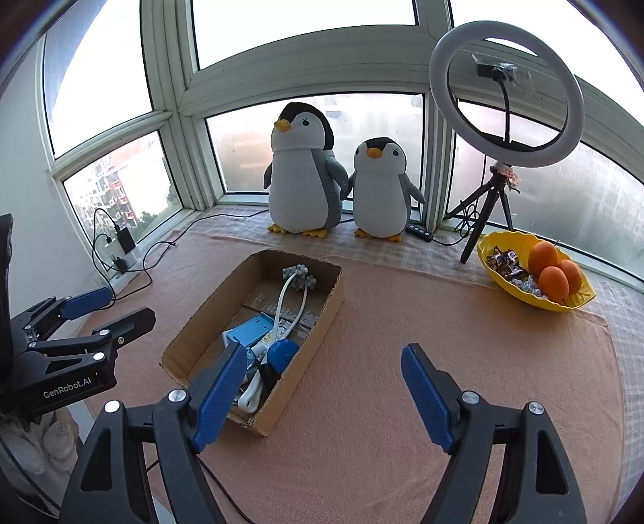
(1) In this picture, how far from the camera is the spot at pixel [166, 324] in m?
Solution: 0.405 metres
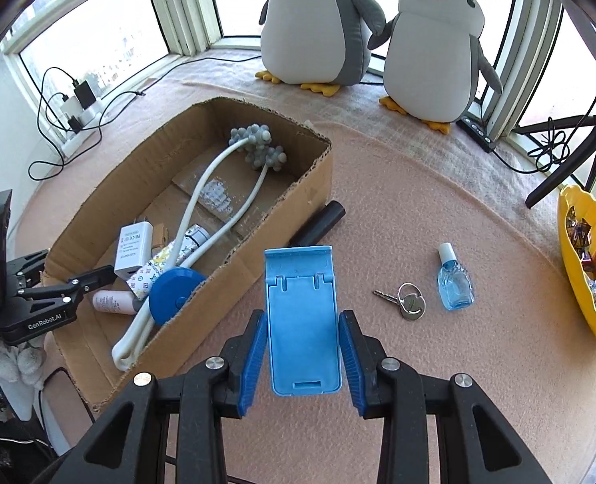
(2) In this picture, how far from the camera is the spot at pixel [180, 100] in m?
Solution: 0.351 metres
